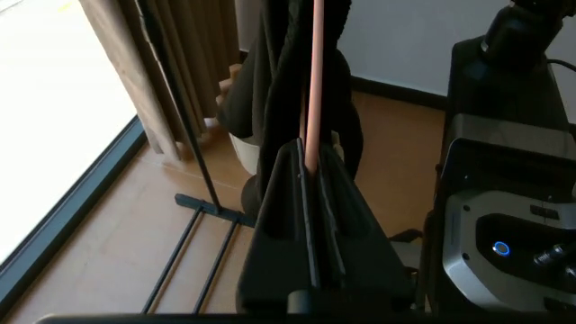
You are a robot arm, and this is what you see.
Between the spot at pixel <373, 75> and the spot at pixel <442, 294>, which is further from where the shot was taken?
the spot at pixel <373, 75>
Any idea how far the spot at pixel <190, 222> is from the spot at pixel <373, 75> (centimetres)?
125.3 cm
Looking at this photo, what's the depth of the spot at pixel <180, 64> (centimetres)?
113.9 cm
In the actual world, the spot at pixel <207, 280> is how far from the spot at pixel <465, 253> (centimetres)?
91.9 cm
